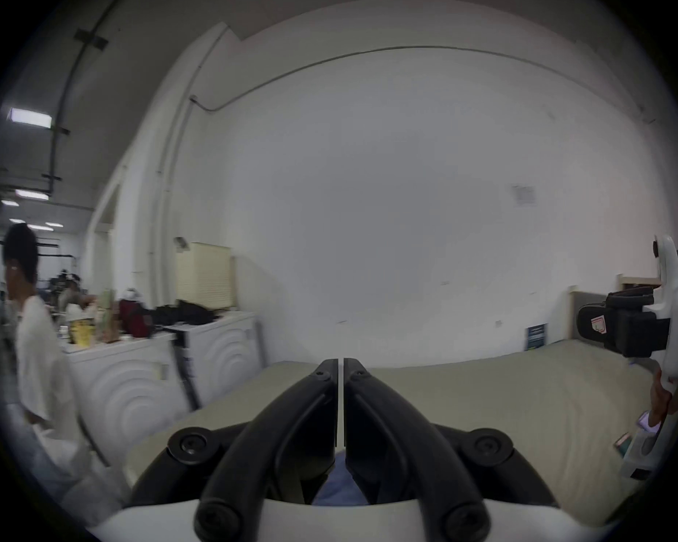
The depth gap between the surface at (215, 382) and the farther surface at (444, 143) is 175 millimetres.
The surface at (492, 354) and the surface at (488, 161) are 1224 millimetres apart.
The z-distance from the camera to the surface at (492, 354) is 965 millimetres.
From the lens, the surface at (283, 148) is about 1451 millimetres away.
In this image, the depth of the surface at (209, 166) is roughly 1749 millimetres.
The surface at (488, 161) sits 988 millimetres from the camera.
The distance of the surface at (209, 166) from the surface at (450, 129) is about 2259 millimetres.
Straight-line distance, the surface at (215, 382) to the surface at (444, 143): 2012 millimetres.
